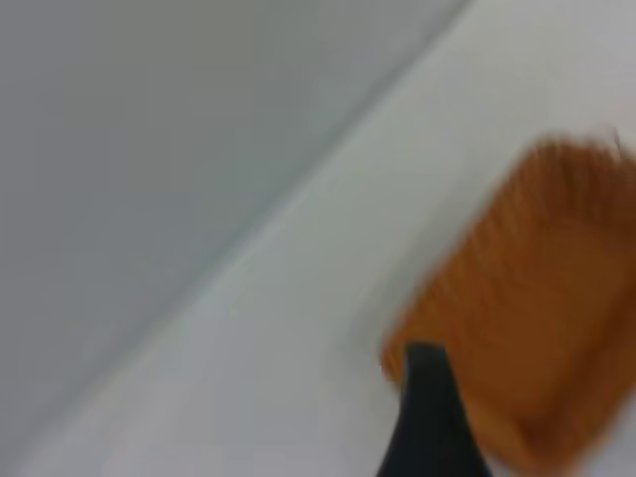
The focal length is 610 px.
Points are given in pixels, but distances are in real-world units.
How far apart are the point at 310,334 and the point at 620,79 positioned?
16.65 inches

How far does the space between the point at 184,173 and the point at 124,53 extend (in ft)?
0.431

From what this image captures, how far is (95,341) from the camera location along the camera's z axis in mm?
624

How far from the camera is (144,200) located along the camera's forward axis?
1.867 ft

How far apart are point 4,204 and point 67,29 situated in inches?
5.59

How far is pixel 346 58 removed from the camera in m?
0.660

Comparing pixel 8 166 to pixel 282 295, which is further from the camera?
pixel 282 295

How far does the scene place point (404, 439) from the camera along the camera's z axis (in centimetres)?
9.0

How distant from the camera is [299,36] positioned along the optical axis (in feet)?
1.974

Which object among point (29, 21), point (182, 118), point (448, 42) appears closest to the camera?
point (29, 21)

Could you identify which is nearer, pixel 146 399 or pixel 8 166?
pixel 8 166

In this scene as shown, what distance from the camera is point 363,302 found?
61.1 centimetres

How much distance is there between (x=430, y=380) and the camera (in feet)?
0.351

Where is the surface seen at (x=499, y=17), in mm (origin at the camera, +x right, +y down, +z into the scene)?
(214, -280, 752)

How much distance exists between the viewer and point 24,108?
1.463 ft

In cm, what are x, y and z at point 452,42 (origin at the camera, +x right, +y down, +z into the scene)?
(15.8, -25.1, 75.5)

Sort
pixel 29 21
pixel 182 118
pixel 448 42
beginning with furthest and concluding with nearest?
pixel 448 42
pixel 182 118
pixel 29 21

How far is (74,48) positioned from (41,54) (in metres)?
0.025

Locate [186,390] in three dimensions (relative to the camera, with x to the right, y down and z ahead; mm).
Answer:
(-141, 148, 625)

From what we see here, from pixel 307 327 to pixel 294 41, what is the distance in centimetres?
28.5

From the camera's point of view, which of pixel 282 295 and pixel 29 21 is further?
pixel 282 295

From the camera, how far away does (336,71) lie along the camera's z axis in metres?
0.660

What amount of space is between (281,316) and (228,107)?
217mm
